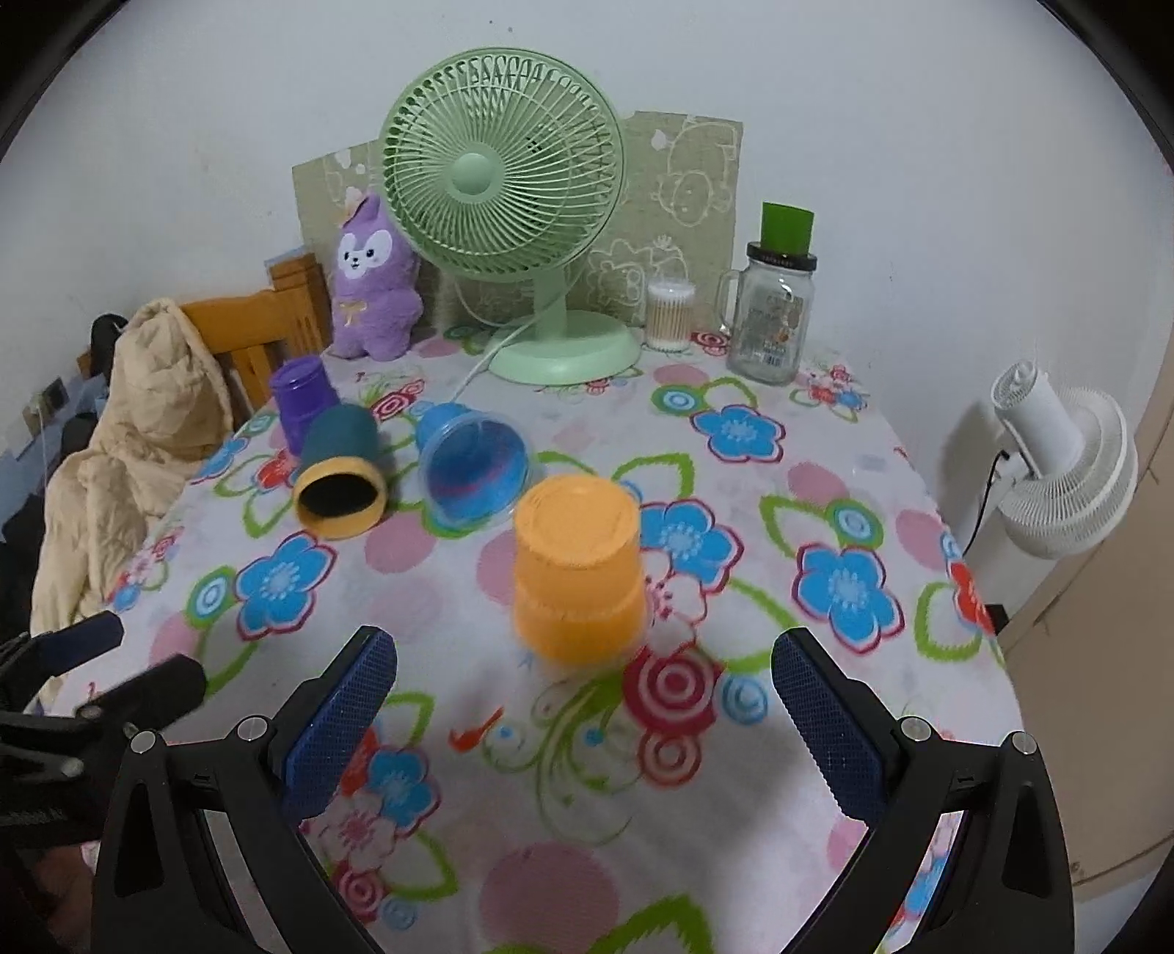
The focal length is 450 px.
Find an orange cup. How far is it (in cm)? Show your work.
Pixel: (580, 610)
Edges: (514, 569), (642, 569)
Apparent size = 642 - 514 = 128 px
Real size ~ 5.5 cm
Depth = focal length * real size / apparent size = 450 * 5.5 / 128 = 19.3 cm
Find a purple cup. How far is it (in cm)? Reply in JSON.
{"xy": [303, 392], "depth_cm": 32.2}
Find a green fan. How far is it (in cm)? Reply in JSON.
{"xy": [503, 147], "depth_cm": 25.3}
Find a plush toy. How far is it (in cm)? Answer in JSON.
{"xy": [376, 306], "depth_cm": 46.2}
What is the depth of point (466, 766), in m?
0.179
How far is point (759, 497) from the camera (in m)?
0.308
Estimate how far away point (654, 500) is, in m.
0.308
